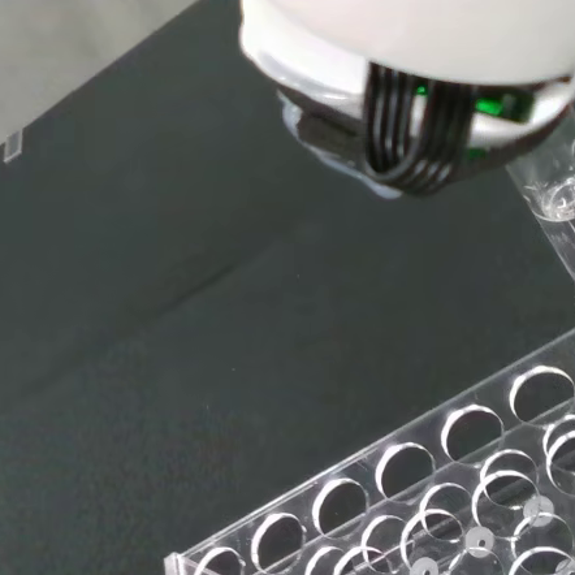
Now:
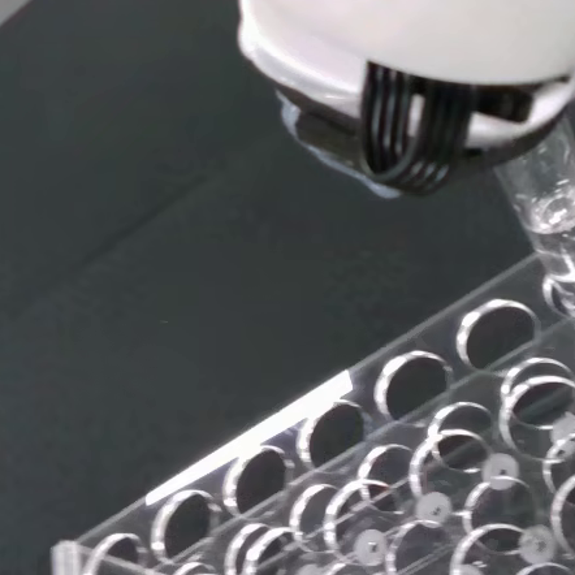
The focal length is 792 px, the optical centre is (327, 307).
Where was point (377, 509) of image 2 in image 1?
[435, 537]
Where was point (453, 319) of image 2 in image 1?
[504, 380]
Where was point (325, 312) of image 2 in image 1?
[381, 366]
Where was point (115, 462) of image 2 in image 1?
[190, 492]
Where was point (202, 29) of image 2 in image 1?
[266, 106]
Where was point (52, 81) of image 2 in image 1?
[126, 145]
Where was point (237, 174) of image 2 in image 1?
[300, 240]
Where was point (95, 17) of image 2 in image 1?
[166, 89]
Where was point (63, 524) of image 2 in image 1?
[143, 546]
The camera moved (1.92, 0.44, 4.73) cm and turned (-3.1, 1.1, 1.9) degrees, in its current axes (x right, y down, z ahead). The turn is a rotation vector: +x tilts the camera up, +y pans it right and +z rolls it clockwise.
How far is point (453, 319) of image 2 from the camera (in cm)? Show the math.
Same point in image 1: (504, 380)
Lens distortion: small
With the camera's turn undone = (504, 380) rotated by (3.1, -1.1, -1.9) degrees = (489, 331)
Shift in x = 489 - 453 = 36 px
Pixels from centre = 489 - 327 = 162 px
Depth = (focal length * move right - pixels from centre * move ahead) / shift = (792 * 1.92 - 162 * 4.73) / 36 = (1520.64 - 766.26) / 36 = 754.38 / 36 = 21.0 cm
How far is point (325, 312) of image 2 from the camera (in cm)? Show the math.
Same point in image 1: (381, 366)
Lens distortion: small
With the camera's turn undone = (381, 366) rotated by (3.1, -1.1, -1.9) degrees = (367, 321)
Shift in x = 367 - 325 = 42 px
Pixels from centre = 367 - 327 = 40 px
Depth = (focal length * move right - pixels from centre * move ahead) / shift = (792 * 1.92 - 40 * 4.73) / 42 = (1520.64 - 189.2) / 42 = 1331.44 / 42 = 31.7 cm
